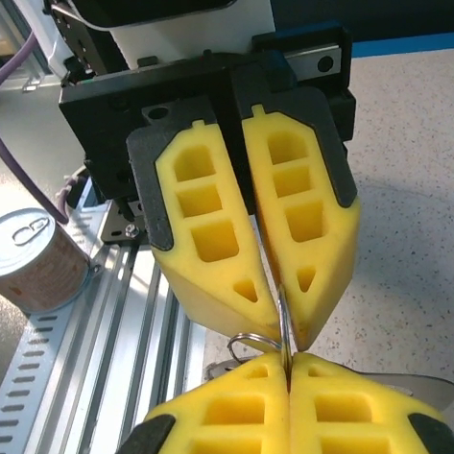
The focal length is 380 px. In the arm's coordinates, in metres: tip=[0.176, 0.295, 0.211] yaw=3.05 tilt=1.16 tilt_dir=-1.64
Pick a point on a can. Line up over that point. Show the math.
Can: at (30, 261)
Where the gripper would land: below the image
Offset right in the image: about -0.215 m
Offset up in the image: about 0.143 m
Image right, in the arm's axes = (cos(yaw), sin(yaw)) = (cos(3.05), sin(3.05)) = (-0.996, 0.091)
Image up, in the arm's axes = (-sin(yaw), cos(yaw)) = (-0.091, -0.996)
Move = offset right * image right + offset up * image up = -0.215 * (-0.996, 0.091) + 0.143 * (-0.091, -0.996) = (0.201, -0.162) m
Target = tip + move = (0.176, 0.295) + (0.201, -0.162) = (0.377, 0.133) m
Length of the move = sqrt(0.201^2 + (-0.162)^2) = 0.258 m
Already lined up (within 0.02 m)? 0.258 >= 0.02, so no
